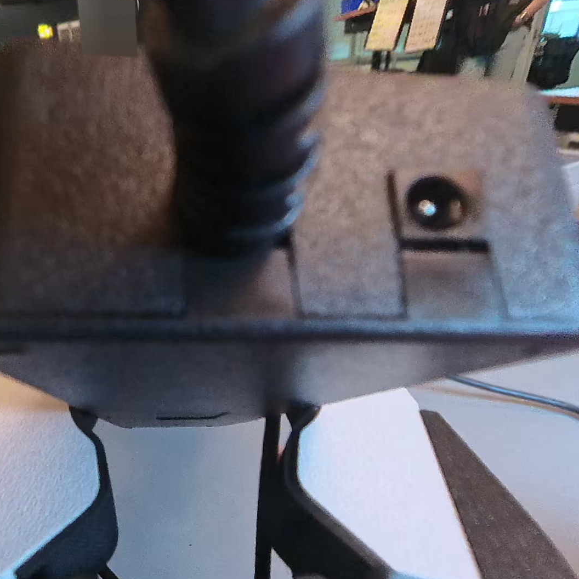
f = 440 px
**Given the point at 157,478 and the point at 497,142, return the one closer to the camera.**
the point at 497,142

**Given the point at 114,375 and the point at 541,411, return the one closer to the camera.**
the point at 114,375

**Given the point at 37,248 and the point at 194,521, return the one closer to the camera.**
the point at 37,248

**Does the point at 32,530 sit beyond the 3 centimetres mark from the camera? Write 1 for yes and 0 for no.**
1

